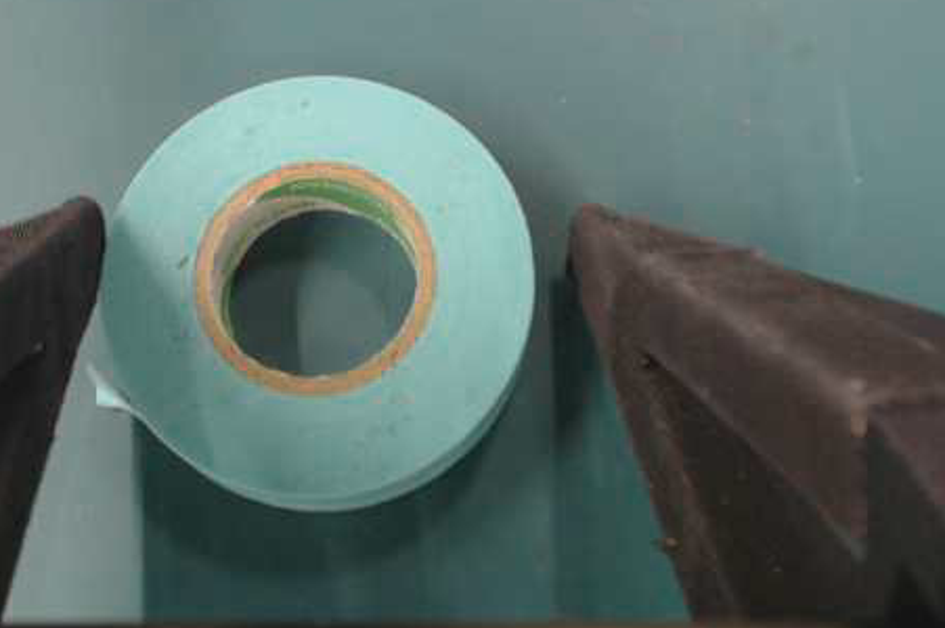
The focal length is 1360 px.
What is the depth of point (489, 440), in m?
0.17
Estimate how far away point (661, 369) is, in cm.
13.6
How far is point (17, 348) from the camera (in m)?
0.13
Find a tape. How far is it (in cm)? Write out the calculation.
Location: (359, 436)
Edge pixels: (290, 506), (344, 78)
Span in pixels = sqrt((344 - 290)**2 + (506 - 78)**2) = 431 px
Actual span ~ 5.4 cm
Distance = focal length * actual span / span in pixels = 1360 * 5.4 / 431 = 17.0 cm
